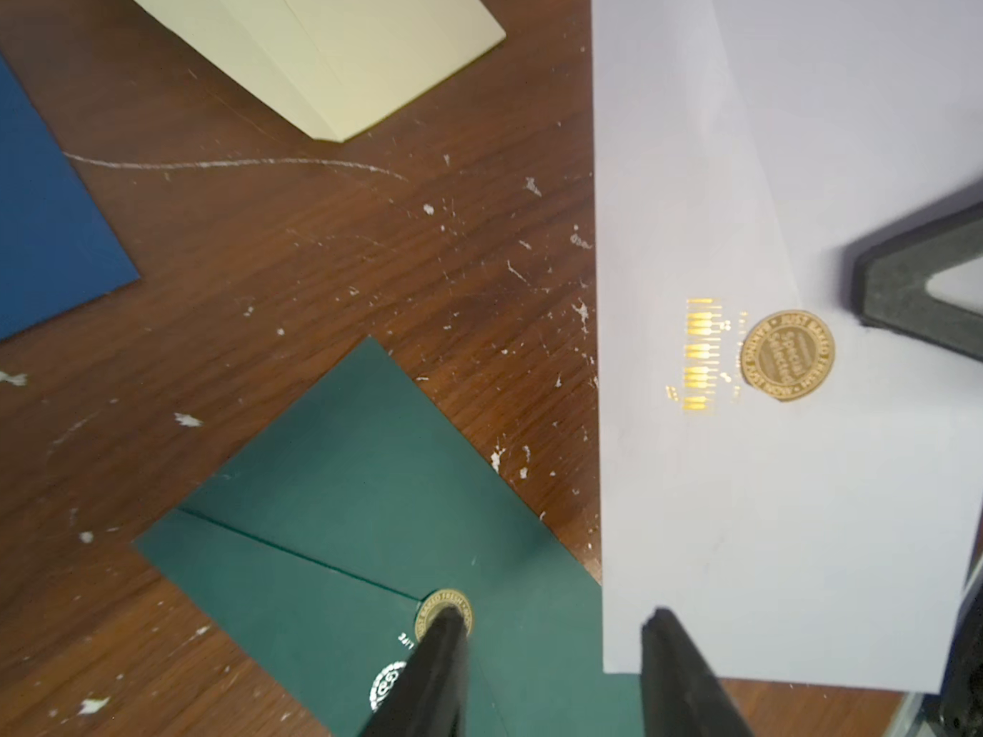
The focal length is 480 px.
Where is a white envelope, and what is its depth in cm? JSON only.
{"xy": [832, 33], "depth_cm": 10.3}
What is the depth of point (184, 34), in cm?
19.8
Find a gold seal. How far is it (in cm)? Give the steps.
Pixel: (789, 346)
Edges: (750, 332), (827, 375)
Size in the image = √((827 − 750)² + (375 − 332)²) = 88 px
Actual size ≈ 2.4 cm
Distance = focal length × actual size / size in the image = 480 × 2.4 / 88 = 13.1 cm
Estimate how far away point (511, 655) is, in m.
0.21
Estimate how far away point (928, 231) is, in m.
0.11
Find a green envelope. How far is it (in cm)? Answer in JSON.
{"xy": [356, 512], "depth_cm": 19.7}
